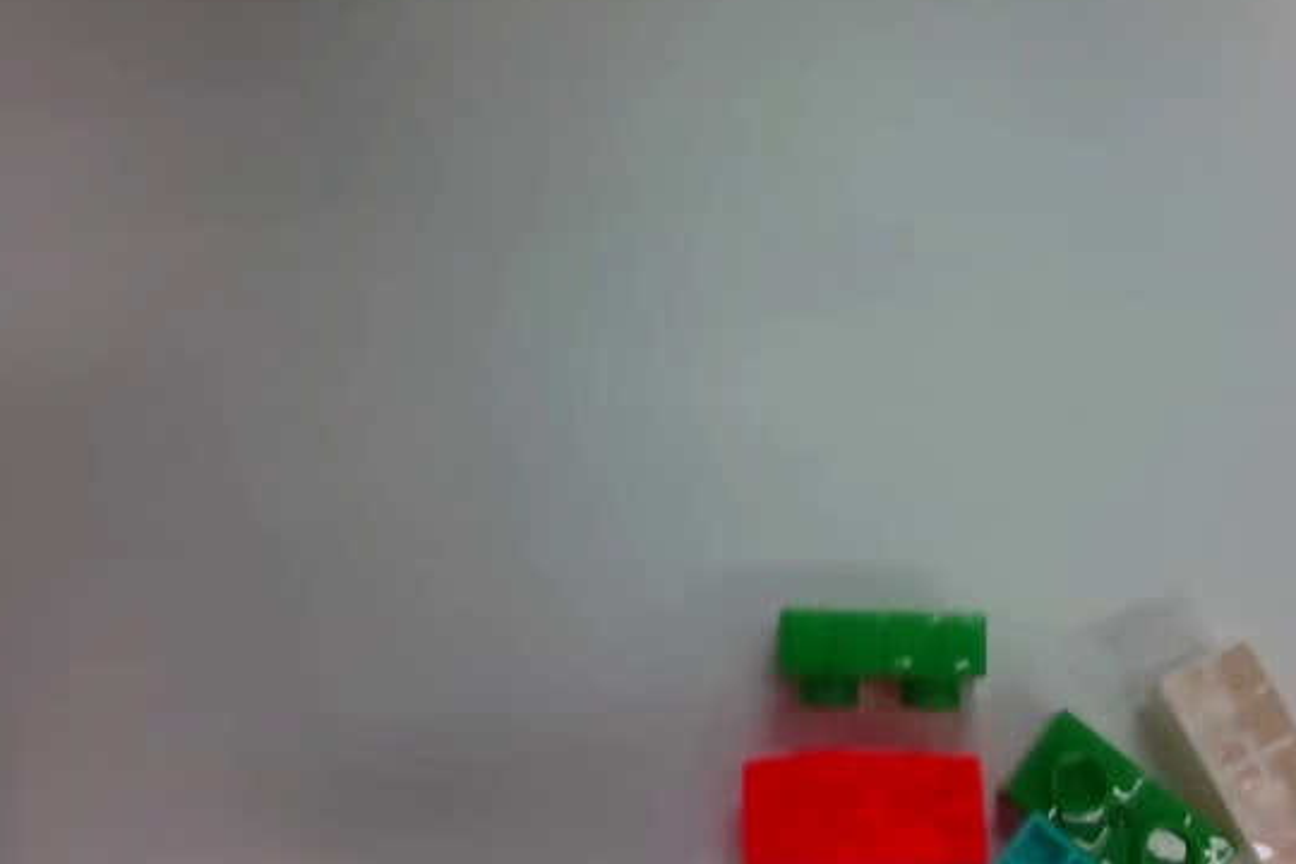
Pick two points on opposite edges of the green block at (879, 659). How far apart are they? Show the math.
True size: about 3.1 cm
Edges: (773, 657), (985, 662)
Size in the image = sqrt((985 - 773)^2 + (662 - 657)^2) = 212 px
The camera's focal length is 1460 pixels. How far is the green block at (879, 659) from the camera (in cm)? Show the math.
Depth = focal length * true size / size in the image = 1460 * 3.1 / 212 = 21.3 cm
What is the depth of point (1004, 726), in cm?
23.0
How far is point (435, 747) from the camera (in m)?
0.232
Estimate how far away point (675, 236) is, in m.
0.257
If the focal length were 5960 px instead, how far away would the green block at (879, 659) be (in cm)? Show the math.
Depth = focal length * true size / size in the image = 5960 * 3.1 / 212 = 87.2 cm
